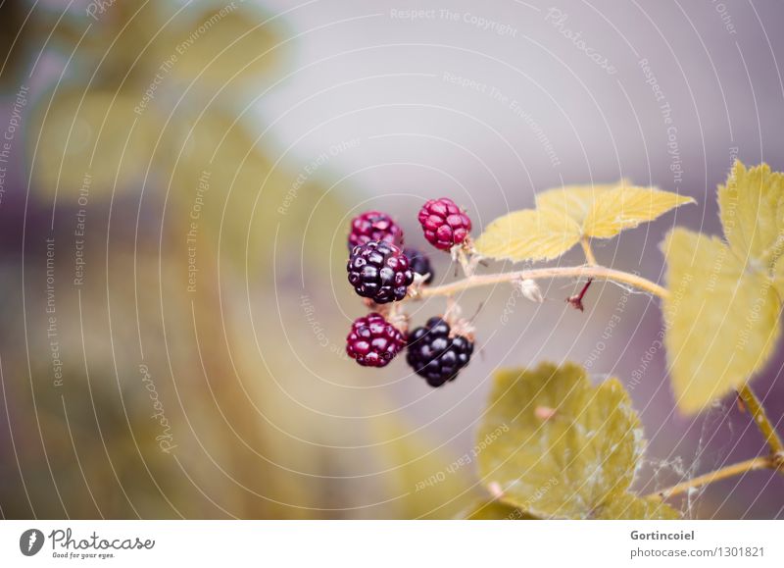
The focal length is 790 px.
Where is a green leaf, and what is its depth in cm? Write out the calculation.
Pixel: (572, 220)
Opposite edges: (476, 245), (690, 198)
Apparent size = √((690 − 476)² + (245 − 198)²) = 219 px
Physical size ≈ 5.5 cm
Depth = focal length × physical size ÷ apparent size = 790 × 5.5 ÷ 219 = 19.8 cm
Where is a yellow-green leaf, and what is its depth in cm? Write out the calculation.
Pixel: (714, 319)
Opposite edges: (707, 236), (720, 395)
Apparent size = √((720 − 707)² + (395 − 236)²) = 160 px
Physical size ≈ 3.6 cm
Depth = focal length × physical size ÷ apparent size = 790 × 3.6 ÷ 160 = 17.8 cm
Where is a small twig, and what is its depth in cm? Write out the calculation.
Pixel: (547, 275)
Opposite edges: (421, 290), (664, 288)
Apparent size = √((664 − 421)² + (290 − 288)²) = 243 px
Physical size ≈ 5.5 cm
Depth = focal length × physical size ÷ apparent size = 790 × 5.5 ÷ 243 = 17.9 cm
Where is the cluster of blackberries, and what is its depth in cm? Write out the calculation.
Pixel: (393, 284)
Opposite edges: (385, 213), (428, 384)
Apparent size = √((428 − 385)² + (384 − 213)²) = 176 px
Physical size ≈ 4.2 cm
Depth = focal length × physical size ÷ apparent size = 790 × 4.2 ÷ 176 = 18.9 cm
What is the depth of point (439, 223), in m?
0.190
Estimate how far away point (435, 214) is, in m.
0.190
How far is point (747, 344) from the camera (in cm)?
17.6
